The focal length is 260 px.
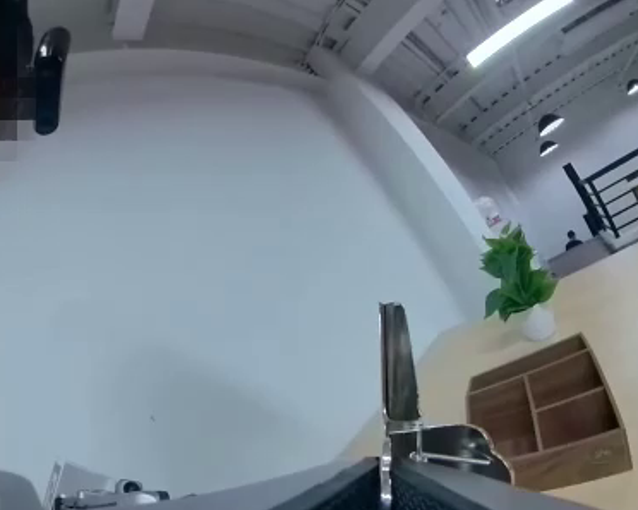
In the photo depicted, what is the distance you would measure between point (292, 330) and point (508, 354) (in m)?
0.629

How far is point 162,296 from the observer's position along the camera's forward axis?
68.7cm

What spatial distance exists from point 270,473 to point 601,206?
12.573 feet

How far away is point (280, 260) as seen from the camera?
0.935m

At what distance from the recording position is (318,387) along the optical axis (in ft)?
2.357

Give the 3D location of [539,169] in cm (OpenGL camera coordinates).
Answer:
(423.2, 206.2, -416.4)

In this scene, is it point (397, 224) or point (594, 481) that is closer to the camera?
point (594, 481)

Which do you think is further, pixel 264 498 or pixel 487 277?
pixel 487 277

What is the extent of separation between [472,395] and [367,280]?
32.03 inches

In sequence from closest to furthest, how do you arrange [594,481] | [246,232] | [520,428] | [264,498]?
[264,498], [594,481], [520,428], [246,232]

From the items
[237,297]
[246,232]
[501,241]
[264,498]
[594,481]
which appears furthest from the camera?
[246,232]

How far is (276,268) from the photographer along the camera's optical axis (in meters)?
0.908

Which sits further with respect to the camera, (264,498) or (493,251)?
(493,251)

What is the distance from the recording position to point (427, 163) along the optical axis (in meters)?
1.553

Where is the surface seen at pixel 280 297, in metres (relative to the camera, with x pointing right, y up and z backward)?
(-0.126, -0.134, -0.848)

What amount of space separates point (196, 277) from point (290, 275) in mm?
302

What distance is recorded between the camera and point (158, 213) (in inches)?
32.25

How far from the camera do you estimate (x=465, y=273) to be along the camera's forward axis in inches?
53.72

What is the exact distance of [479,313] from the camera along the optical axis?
4.312ft

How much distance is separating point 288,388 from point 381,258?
2.469 ft

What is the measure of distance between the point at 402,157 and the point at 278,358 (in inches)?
54.21

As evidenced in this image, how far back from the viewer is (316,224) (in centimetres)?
112.6

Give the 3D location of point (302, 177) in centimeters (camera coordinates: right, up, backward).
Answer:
(-8.0, 35.5, -125.3)
